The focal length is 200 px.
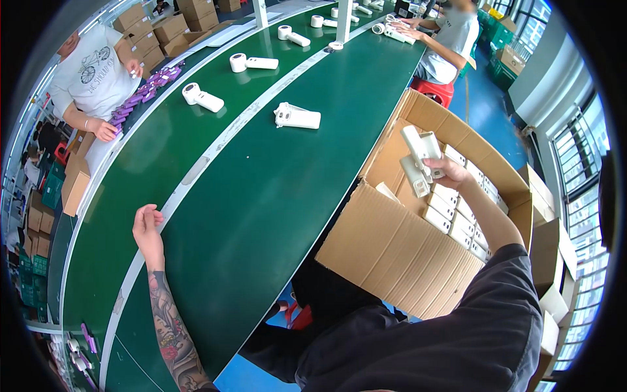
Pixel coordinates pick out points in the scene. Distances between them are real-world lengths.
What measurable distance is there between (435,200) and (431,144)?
0.665 feet

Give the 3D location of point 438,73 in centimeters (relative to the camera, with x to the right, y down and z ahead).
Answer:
(82.3, -79.6, 87.1)

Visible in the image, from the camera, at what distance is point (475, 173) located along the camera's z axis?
0.549 m

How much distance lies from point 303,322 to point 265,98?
67.4cm

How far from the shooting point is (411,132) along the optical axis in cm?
40.5

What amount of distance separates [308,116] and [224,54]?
607 millimetres

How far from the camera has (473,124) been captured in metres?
1.427

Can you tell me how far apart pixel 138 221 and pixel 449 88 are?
174.8 centimetres

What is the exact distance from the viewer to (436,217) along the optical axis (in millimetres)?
504

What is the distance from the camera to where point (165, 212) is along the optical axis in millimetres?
387

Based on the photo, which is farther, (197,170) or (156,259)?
(197,170)

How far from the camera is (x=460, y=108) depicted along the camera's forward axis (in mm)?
1467

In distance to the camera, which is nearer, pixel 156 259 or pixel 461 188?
pixel 156 259

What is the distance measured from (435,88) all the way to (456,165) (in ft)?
3.572

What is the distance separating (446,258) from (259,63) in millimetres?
773

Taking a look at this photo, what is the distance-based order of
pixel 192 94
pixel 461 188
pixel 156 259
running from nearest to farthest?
pixel 156 259 → pixel 461 188 → pixel 192 94

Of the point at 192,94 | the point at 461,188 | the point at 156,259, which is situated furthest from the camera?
the point at 192,94

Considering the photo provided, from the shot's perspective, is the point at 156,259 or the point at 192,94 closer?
the point at 156,259

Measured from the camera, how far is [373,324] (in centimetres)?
38.6

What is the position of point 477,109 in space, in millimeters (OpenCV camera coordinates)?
(2020, -1083, 1548)

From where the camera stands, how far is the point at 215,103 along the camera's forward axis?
48.2cm

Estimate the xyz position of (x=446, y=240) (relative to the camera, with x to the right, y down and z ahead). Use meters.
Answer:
(0.311, 0.090, 0.365)

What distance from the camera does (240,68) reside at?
550 millimetres
